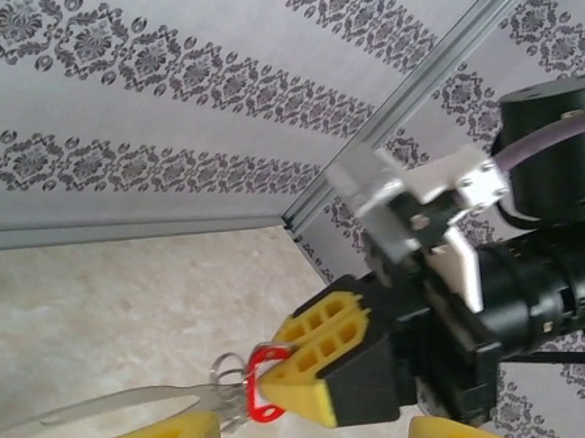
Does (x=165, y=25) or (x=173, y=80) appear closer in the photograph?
(x=165, y=25)

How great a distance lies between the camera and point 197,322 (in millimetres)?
577

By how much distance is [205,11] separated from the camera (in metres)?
0.472

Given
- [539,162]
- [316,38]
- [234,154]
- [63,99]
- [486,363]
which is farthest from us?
[234,154]

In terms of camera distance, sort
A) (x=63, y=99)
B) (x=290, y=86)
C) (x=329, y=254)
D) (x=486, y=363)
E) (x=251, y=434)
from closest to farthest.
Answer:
1. (x=486, y=363)
2. (x=63, y=99)
3. (x=251, y=434)
4. (x=290, y=86)
5. (x=329, y=254)

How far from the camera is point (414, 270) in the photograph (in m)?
0.246

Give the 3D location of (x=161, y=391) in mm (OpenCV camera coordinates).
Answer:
(-119, 156, 459)

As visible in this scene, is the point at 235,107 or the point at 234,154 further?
the point at 234,154

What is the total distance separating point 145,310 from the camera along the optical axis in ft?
1.770

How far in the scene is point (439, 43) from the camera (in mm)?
779

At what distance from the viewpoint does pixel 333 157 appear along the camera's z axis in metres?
0.880

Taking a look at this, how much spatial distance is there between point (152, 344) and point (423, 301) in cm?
35.8

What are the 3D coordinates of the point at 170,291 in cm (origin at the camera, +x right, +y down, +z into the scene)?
(-13.8, 8.3, 58.4)

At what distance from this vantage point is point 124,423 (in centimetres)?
43.5

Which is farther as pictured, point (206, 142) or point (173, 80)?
point (206, 142)

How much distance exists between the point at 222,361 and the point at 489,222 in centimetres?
46.1

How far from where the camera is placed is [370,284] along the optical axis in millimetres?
252

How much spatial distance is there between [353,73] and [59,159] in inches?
15.48

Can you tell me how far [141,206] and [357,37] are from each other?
0.338 metres

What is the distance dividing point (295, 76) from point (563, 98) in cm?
44.2

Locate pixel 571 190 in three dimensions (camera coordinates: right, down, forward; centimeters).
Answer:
(12.8, -1.3, 23.1)

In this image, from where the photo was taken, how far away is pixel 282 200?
891mm

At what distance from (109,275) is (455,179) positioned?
43.9 centimetres
